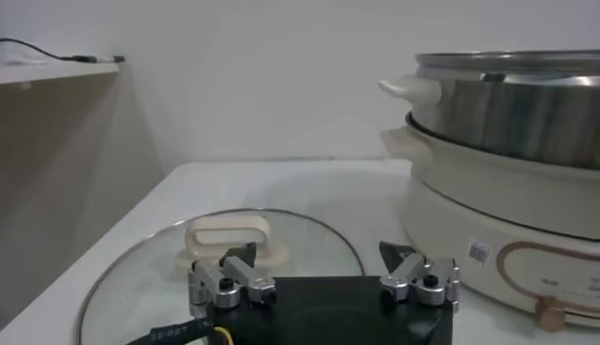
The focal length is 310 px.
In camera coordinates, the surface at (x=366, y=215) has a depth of 17.8 inches.
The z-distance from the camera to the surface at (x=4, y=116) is 24.8 inches.
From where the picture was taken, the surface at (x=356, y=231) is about 16.3 inches away.
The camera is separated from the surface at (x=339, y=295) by 6.3 inches.
